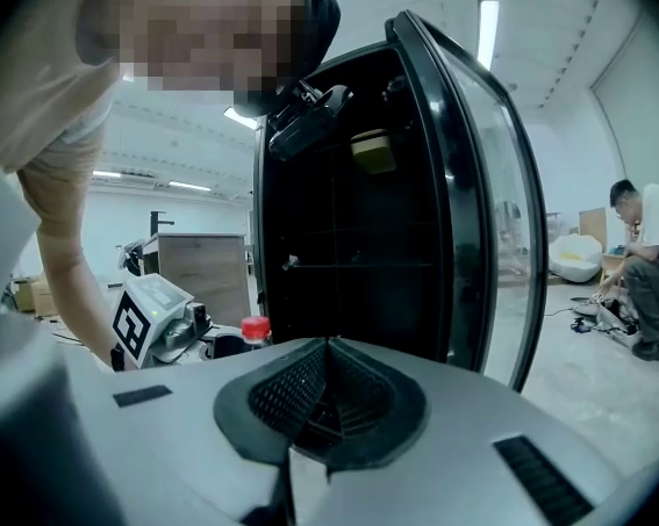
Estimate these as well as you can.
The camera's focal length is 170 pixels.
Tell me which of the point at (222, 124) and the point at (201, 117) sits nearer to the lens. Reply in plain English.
The point at (201, 117), it seems.

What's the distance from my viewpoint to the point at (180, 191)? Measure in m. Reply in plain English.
Depth: 4.06 meters.

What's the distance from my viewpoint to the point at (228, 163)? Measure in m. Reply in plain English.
It's about 3.62 meters away.

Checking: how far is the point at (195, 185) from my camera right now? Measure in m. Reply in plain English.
Approximately 3.89 meters.

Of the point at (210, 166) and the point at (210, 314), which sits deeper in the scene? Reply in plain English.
It would be the point at (210, 166).

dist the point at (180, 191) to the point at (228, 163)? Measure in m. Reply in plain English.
I get 2.02 meters.

